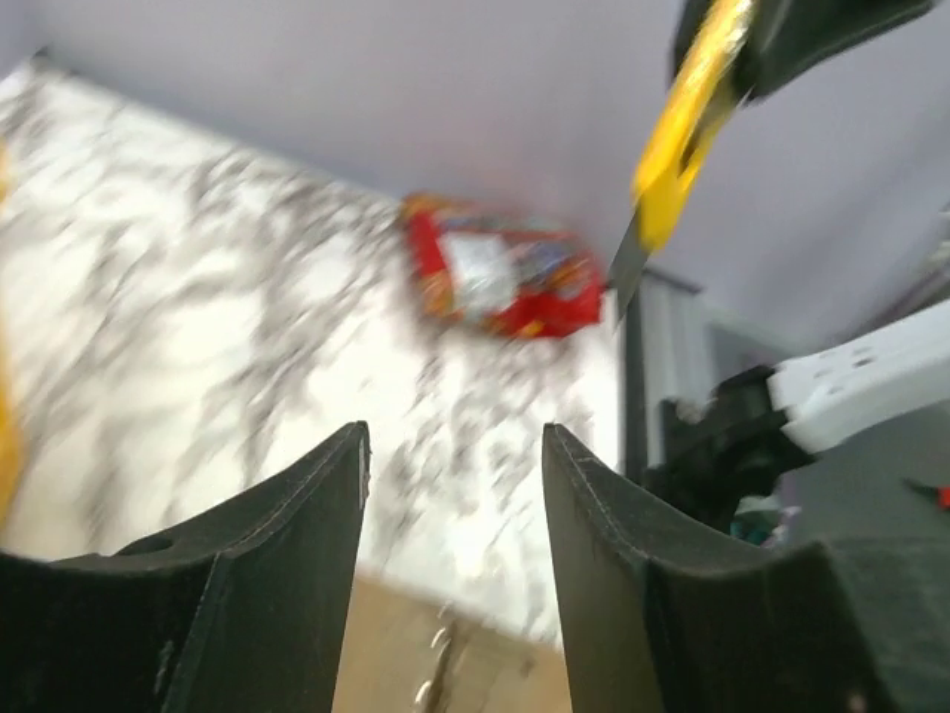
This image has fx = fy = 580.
**Does the hand show up to the right of the box at pixel (417, 657) in the frame? Yes or no?**
Yes

**Would you say the white label at pixel (483, 271) is closer to the viewer than the box at pixel (417, 657), or farther from the viewer?**
Farther

**Would you say the white label at pixel (483, 271) is to the right of my fingertips? Yes or no?**
Yes

**To reach the white label at pixel (483, 271) in this image, which way should the box at pixel (417, 657) go vertically?**
Up

